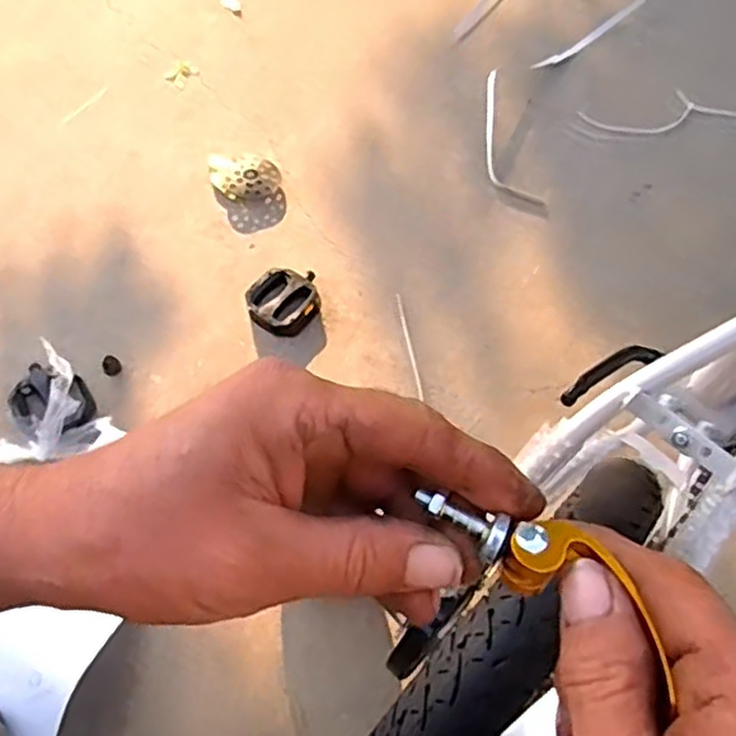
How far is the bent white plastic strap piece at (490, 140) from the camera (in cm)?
97.7
